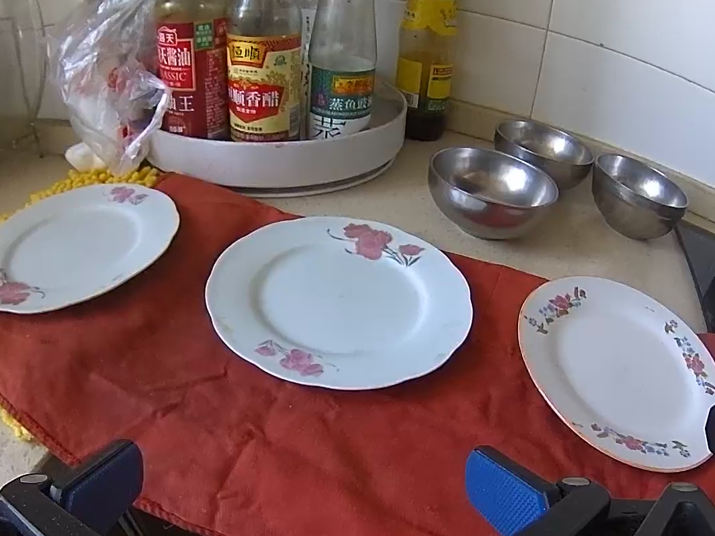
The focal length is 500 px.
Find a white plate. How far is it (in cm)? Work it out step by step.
Position in the image: (329, 301)
Edge pixels: (206, 292), (472, 313)
Size in pixels = sqrt((472 - 206)**2 + (313 - 292)**2) = 267 px
Actual size ~ 17.4 cm
Distance from the camera = focal length * actual size / size in pixels = 500 * 17.4 / 267 = 32.6 cm
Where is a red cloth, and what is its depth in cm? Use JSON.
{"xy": [344, 487], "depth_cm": 24.0}
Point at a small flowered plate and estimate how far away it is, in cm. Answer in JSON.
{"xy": [82, 241], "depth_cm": 37.1}
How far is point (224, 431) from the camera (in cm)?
26.2
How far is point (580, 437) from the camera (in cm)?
26.1
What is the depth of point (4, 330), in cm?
28.7
